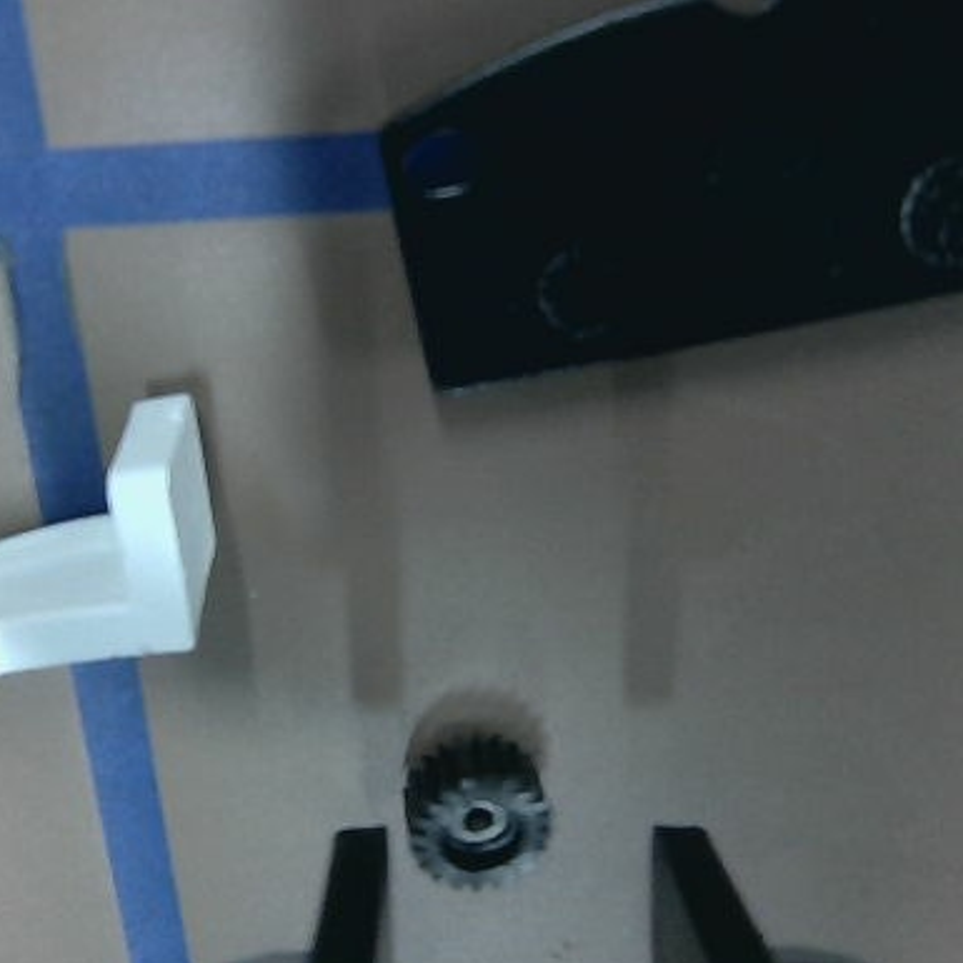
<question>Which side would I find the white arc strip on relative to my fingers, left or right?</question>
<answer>left</answer>
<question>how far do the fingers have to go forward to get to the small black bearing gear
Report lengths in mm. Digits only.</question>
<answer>16</answer>
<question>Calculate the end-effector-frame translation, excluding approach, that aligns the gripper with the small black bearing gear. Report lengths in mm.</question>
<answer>left by 5, up by 8</answer>
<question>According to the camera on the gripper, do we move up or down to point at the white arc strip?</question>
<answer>up</answer>
